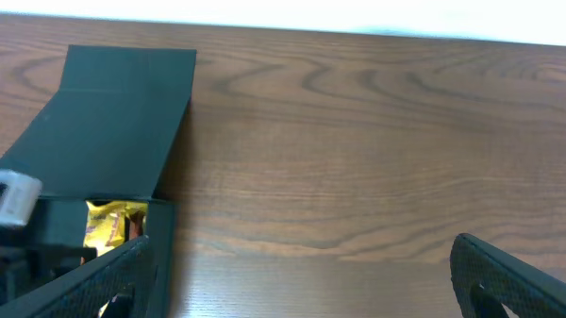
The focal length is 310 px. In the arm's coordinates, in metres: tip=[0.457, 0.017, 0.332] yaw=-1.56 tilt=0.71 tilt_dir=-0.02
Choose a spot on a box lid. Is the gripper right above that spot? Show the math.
Box lid: pixel (124, 110)
Where the gripper would land: (292, 240)
Gap right in the image ≈ -0.244 m
Gap up in the image ≈ 0.175 m
Image right, in the arm's axes = (cos(yaw), sin(yaw)) = (cos(-1.56), sin(-1.56)) = (0.011, -1.000)
Image up, in the arm's axes = (-sin(yaw), cos(yaw)) = (1.000, 0.011)
Move = gap right * image right + gap up * image up = -0.244 * (0.011, -1.000) + 0.175 * (1.000, 0.011) = (0.172, 0.246) m
Target = tip + move = (0.457, 0.017) + (0.172, 0.246) = (0.629, 0.263) m
Length of the move = sqrt(0.172^2 + 0.246^2) = 0.300 m
Lined up (within 0.02 m)? 0.300 >= 0.02, so no
